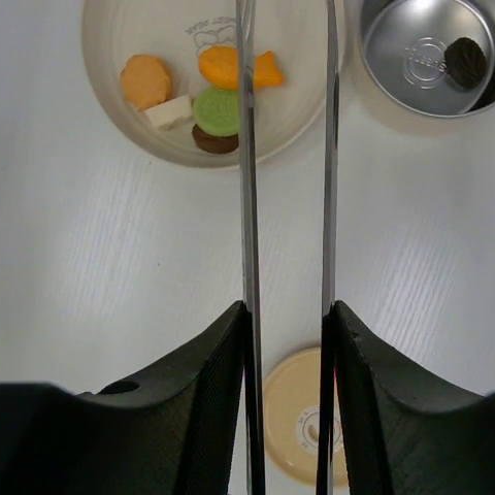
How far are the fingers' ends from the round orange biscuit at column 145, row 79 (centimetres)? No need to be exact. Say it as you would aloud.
Twenty-four centimetres.
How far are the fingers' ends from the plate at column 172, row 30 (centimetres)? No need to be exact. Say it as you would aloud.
Twenty-seven centimetres.
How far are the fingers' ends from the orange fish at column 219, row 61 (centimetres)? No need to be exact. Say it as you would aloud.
Twenty-two centimetres.
